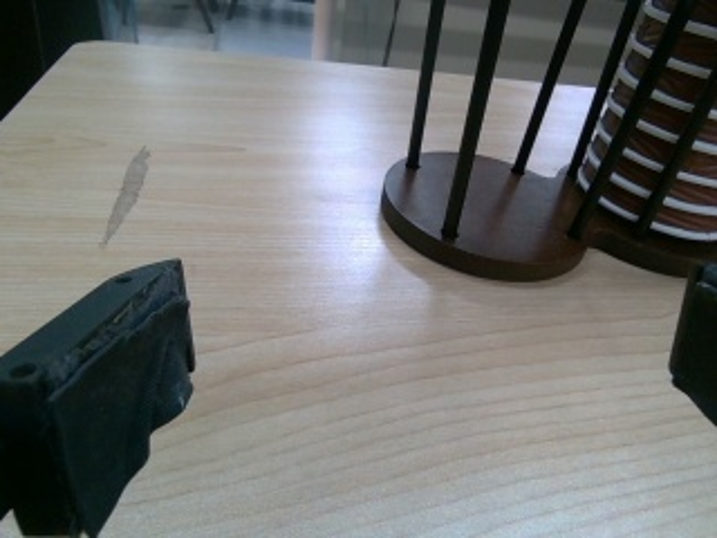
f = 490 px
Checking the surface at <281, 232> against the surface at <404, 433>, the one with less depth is the surface at <404, 433>.
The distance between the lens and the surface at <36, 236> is 19.9 centimeters.
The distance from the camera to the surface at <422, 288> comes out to 20.4 centimeters.
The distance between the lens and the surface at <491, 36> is 16.6 centimeters.
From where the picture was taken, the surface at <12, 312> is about 16.6 centimeters away.
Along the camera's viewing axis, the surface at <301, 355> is 16.7 centimeters out.
